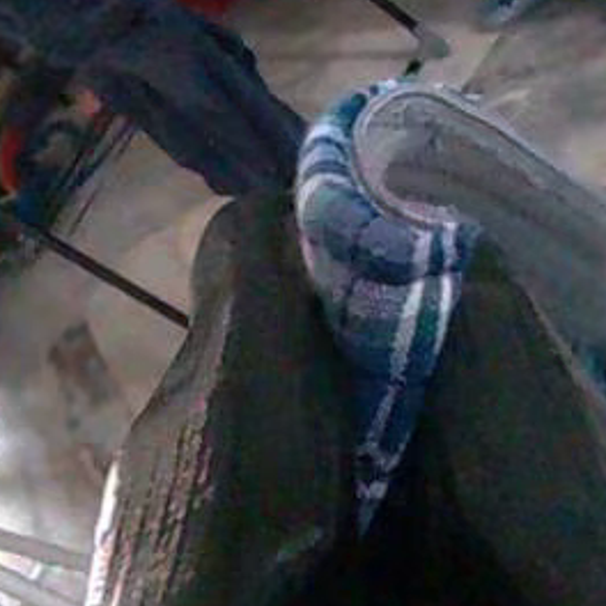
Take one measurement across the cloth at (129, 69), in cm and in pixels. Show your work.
Real size ≈ 8.9 cm
Edge pixels: (104, 104), (178, 7)
Apparent size = √((178 − 104)² + (104 − 7)²) = 122 px
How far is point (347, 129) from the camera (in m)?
0.079
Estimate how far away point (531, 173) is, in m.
0.115
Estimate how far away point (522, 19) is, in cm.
129.4
